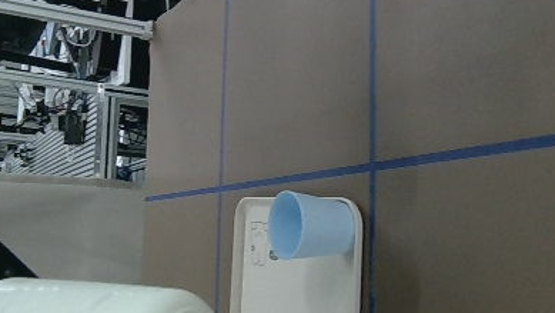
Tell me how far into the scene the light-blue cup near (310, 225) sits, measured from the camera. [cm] approximately 70.4 cm
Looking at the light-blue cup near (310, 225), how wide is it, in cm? approximately 6.5 cm
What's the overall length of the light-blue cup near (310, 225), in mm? approximately 97 mm
